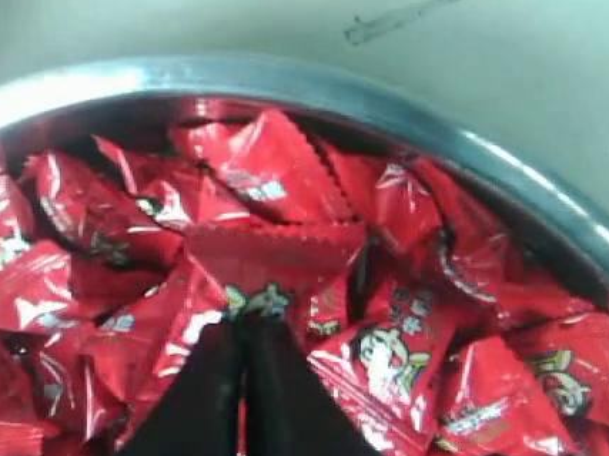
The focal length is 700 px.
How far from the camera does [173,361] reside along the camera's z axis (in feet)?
0.52

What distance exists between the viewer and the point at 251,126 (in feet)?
0.47

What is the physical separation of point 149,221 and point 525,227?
0.263ft

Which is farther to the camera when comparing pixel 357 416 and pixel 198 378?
pixel 357 416

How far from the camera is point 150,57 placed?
12.8 cm

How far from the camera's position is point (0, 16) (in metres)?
0.17

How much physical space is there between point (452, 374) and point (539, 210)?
45 millimetres

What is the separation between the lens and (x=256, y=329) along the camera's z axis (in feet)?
0.37

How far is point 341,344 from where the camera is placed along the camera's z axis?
0.15 metres

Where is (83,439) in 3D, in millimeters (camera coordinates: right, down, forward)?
(-54, 52, 173)

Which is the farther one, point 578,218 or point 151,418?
point 578,218

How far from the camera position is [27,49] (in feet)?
0.56

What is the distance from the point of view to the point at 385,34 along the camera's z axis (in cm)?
15.8

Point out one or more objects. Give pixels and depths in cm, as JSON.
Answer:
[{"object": "red candy", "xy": [277, 268], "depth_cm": 14.4}, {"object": "bowl", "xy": [221, 71], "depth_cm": 12.7}]

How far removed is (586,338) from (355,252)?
0.05 metres

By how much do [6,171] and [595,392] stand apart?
0.452ft

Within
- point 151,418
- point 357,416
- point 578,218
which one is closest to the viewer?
point 151,418

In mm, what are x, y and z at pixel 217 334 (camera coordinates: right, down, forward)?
(-13, 16, 109)
